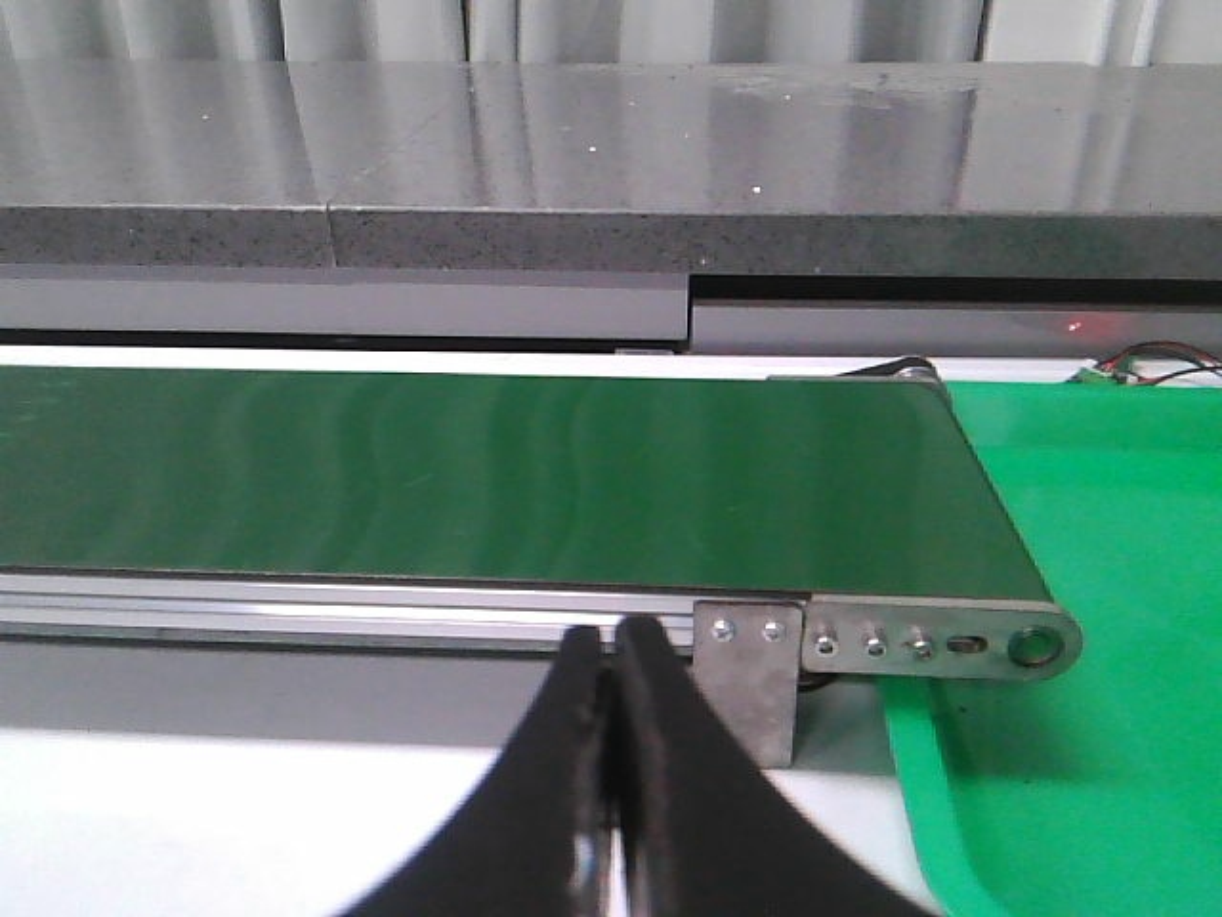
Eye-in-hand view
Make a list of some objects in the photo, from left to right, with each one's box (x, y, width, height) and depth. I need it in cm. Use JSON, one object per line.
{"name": "green conveyor belt", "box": [0, 367, 1048, 233], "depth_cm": 34.8}
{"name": "bright green mat", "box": [884, 384, 338, 533], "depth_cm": 30.8}
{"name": "red and black wire", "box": [1092, 340, 130, 46], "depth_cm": 57.0}

